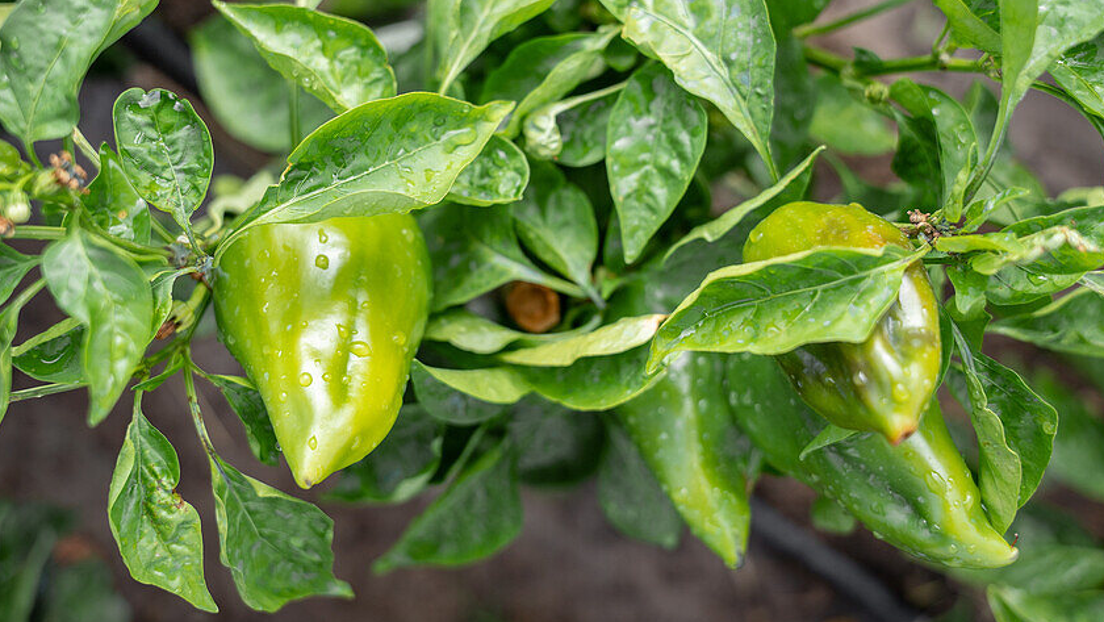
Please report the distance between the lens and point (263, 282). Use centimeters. 36.0 centimeters
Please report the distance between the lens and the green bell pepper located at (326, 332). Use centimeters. 35.5 centimeters
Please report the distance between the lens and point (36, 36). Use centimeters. 32.3 centimeters
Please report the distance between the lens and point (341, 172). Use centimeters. 34.8 centimeters
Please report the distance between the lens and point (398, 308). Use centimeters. 37.3 centimeters
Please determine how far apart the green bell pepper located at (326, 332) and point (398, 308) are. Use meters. 0.028 meters
